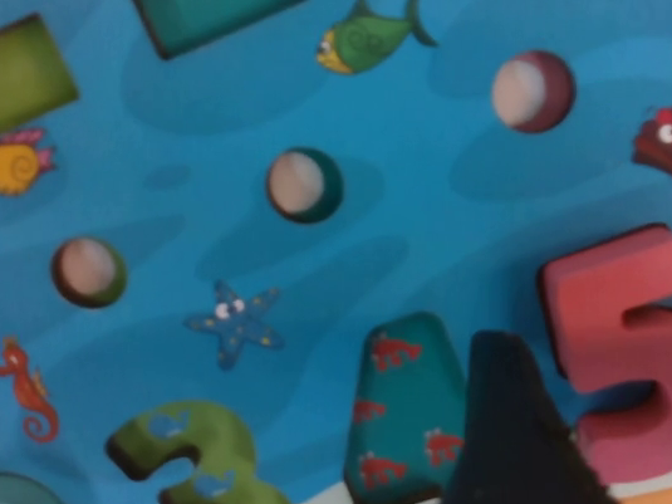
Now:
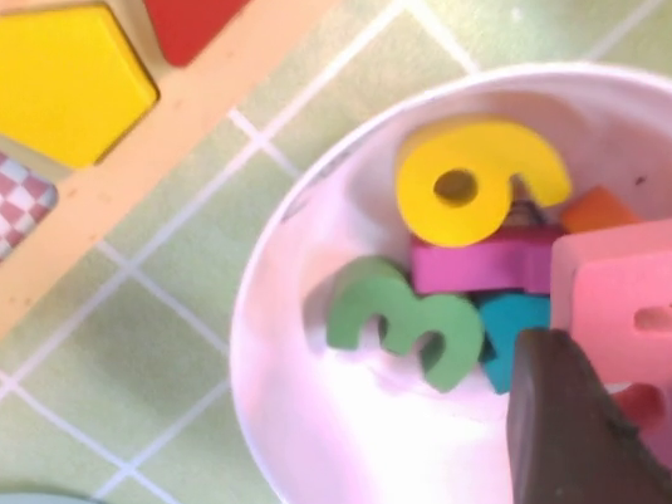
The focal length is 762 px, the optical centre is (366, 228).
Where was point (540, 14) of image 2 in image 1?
out of view
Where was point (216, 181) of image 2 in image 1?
out of view
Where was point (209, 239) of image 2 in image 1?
out of view
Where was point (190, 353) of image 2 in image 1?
out of view
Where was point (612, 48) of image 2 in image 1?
out of view
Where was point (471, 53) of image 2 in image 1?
out of view
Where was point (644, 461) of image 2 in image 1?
on the gripper
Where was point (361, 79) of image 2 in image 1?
out of view
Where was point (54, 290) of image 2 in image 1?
out of view
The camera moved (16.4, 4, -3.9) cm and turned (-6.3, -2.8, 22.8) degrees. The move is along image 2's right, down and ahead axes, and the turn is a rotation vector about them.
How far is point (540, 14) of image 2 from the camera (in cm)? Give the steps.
Same point in image 1: out of view, so can't triangulate
Depth ≈ 17.7 cm
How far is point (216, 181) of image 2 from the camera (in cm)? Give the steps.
Same point in image 1: out of view, so can't triangulate
Depth ≈ 19.1 cm
